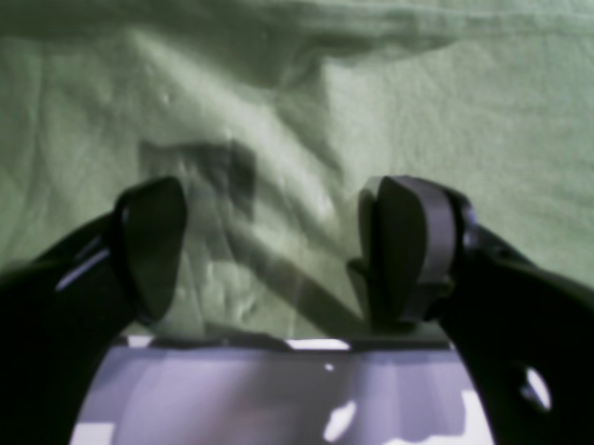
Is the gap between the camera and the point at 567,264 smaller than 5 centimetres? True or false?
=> false
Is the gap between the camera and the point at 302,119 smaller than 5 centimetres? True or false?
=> false
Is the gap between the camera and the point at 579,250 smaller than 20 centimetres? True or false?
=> true
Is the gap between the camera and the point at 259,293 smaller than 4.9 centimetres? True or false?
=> false
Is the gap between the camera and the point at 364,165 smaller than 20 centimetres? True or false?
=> true
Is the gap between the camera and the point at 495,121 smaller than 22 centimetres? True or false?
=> true
